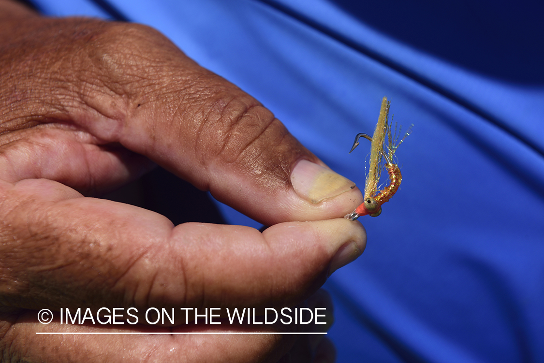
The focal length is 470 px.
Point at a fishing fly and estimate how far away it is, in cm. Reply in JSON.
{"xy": [378, 166], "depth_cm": 12.2}
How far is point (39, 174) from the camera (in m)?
0.11
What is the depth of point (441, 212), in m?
0.15
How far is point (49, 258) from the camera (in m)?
0.10
